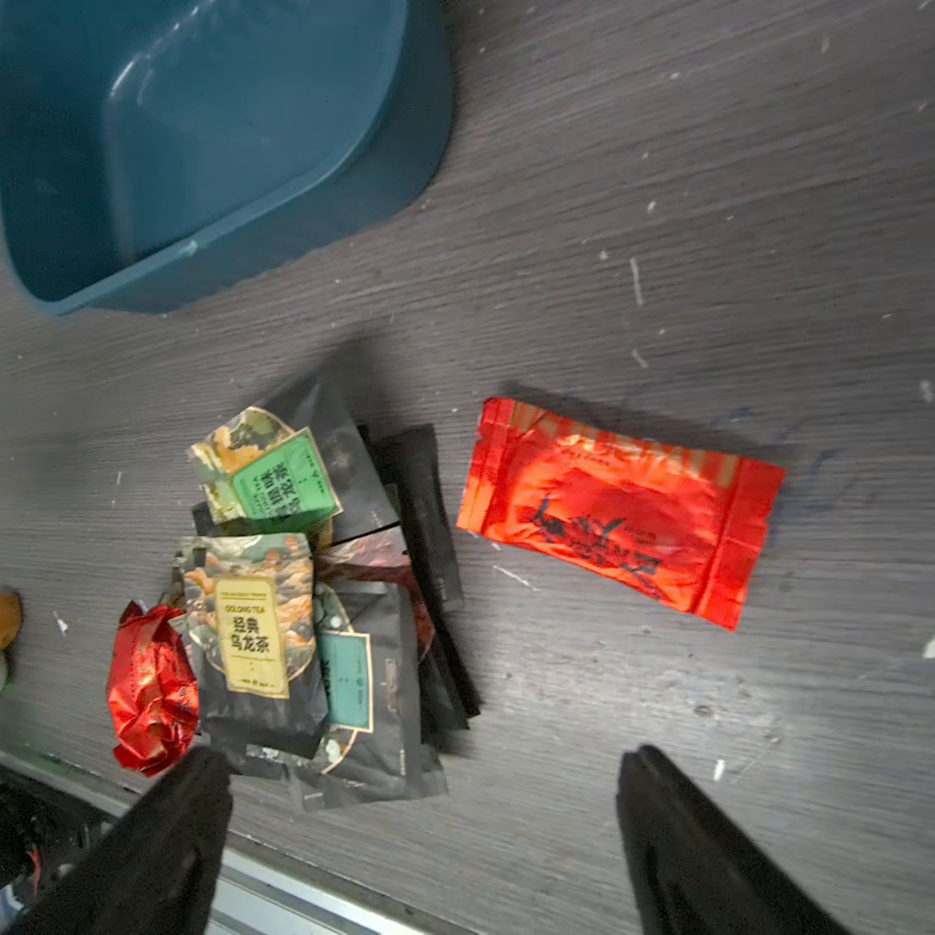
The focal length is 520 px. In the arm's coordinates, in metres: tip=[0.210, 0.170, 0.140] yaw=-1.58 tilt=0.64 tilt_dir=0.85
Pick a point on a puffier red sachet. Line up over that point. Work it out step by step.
Puffier red sachet: at (654, 514)
Where the gripper would land: (603, 588)
Offset right in the picture ≈ 0.020 m
Offset up in the picture ≈ 0.031 m
Picture right, in the arm's axes = (cos(yaw), sin(yaw)) = (cos(-1.58), sin(-1.58)) = (-0.009, -1.000)
Picture up, in the arm's axes = (-sin(yaw), cos(yaw)) = (1.000, -0.009)
Move = offset right * picture right + offset up * picture up = 0.020 * (-0.009, -1.000) + 0.031 * (1.000, -0.009) = (0.031, -0.020) m
Goal = tip + move = (0.210, 0.170) + (0.031, -0.020) = (0.241, 0.150) m
Distance to move = sqrt(0.031^2 + (-0.020)^2) = 0.037 m
Already lined up (within 0.02 m)? 0.037 >= 0.02, so no
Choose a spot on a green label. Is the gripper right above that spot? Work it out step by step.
Green label: at (285, 492)
Where the gripper would land: (603, 588)
Offset right in the picture ≈ -0.133 m
Offset up in the picture ≈ 0.032 m
Picture right, in the arm's axes = (cos(yaw), sin(yaw)) = (cos(-1.58), sin(-1.58)) = (-0.009, -1.000)
Picture up, in the arm's axes = (-sin(yaw), cos(yaw)) = (1.000, -0.009)
Move = offset right * picture right + offset up * picture up = -0.133 * (-0.009, -1.000) + 0.032 * (1.000, -0.009) = (0.033, 0.133) m
Goal = tip + move = (0.210, 0.170) + (0.033, 0.133) = (0.243, 0.303) m
Distance to move = sqrt(0.033^2 + 0.133^2) = 0.137 m
Lined up (within 0.02 m)? 0.137 >= 0.02, so no
